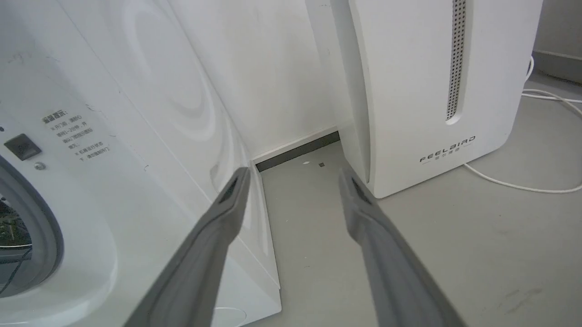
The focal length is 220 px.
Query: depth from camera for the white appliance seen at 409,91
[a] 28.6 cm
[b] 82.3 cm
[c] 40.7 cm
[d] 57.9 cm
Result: [c] 40.7 cm
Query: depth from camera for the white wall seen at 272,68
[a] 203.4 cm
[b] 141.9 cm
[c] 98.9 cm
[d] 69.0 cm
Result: [d] 69.0 cm
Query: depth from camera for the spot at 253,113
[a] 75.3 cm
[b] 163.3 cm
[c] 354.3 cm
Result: [a] 75.3 cm
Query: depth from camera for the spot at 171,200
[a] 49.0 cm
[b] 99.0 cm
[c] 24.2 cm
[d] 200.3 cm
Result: [c] 24.2 cm
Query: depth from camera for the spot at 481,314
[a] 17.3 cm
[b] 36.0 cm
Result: [b] 36.0 cm
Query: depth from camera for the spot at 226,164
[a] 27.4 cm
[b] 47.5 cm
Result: [b] 47.5 cm
